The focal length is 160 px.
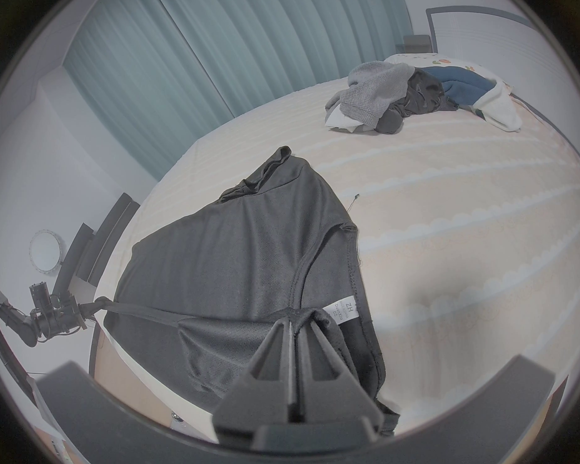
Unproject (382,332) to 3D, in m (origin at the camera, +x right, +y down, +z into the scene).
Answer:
(0.076, 0.082, 0.107)

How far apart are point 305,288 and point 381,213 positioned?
0.119 meters

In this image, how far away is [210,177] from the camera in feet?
1.412

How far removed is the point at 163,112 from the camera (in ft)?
3.876

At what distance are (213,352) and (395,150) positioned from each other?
364 millimetres

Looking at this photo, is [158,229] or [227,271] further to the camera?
[158,229]

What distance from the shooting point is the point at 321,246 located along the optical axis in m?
0.172

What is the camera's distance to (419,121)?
242mm

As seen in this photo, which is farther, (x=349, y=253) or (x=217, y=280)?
(x=217, y=280)

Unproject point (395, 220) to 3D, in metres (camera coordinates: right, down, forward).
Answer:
(0.116, -0.013, 0.157)

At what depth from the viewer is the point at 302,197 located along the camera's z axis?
0.215m

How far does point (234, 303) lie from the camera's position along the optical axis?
0.557 ft

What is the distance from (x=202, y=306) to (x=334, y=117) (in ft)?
1.354

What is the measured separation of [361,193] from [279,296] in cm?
15.8

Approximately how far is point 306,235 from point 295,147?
24.5 centimetres

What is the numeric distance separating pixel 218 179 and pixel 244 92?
1288mm

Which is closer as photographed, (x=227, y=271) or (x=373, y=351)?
(x=373, y=351)

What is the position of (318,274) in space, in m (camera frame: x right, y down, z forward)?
(0.029, 0.043, 0.157)

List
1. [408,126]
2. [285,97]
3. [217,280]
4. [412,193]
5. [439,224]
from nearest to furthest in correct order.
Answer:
[439,224] < [412,193] < [217,280] < [408,126] < [285,97]

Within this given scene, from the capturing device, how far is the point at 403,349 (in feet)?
0.304

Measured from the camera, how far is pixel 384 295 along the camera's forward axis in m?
0.123

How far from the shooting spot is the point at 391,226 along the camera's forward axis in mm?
155

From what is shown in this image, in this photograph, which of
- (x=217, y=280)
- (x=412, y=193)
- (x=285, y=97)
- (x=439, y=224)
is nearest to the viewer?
(x=439, y=224)
